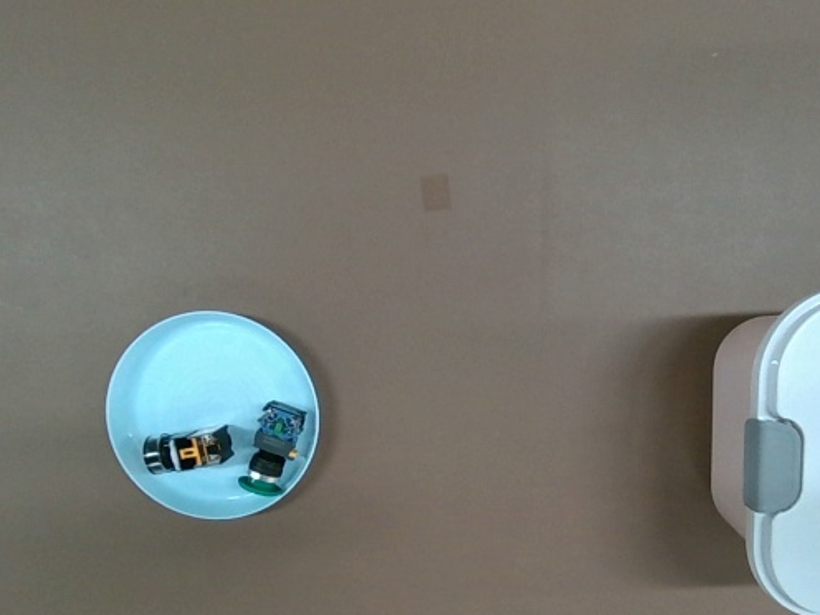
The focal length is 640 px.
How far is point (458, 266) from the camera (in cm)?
55.9
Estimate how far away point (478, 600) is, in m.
0.603
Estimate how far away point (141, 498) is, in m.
0.584
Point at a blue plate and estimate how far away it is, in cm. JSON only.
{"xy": [199, 371], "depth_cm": 56.6}
